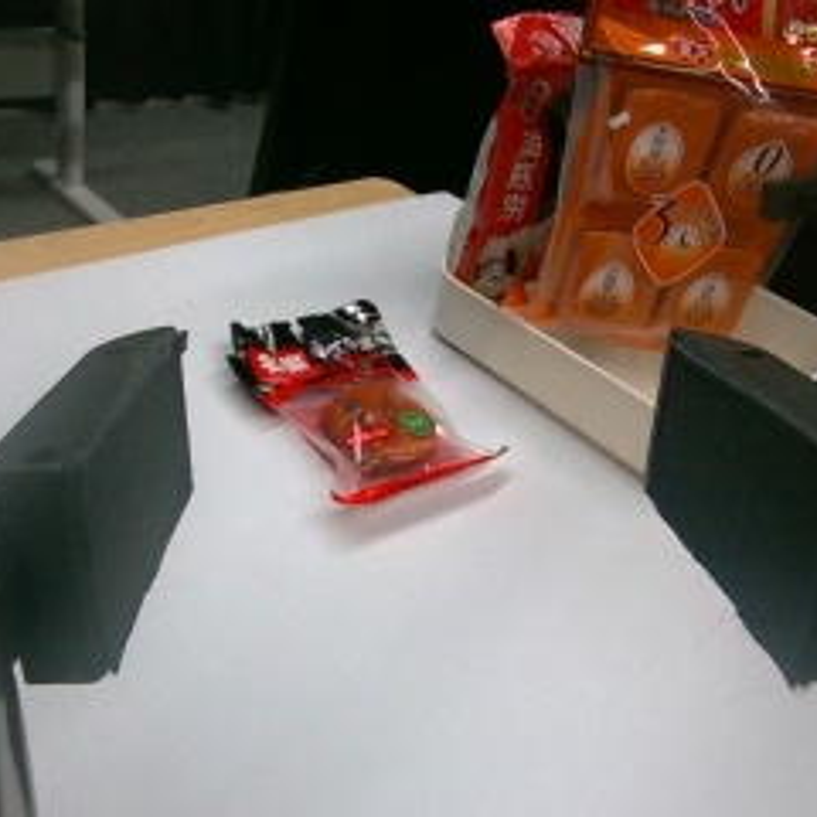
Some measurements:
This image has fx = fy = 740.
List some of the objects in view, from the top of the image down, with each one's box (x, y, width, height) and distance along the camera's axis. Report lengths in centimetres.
red plastic snack bag: [446, 14, 136, 289], 46.7 cm
red plastic snack bag: [228, 300, 276, 204], 42.6 cm

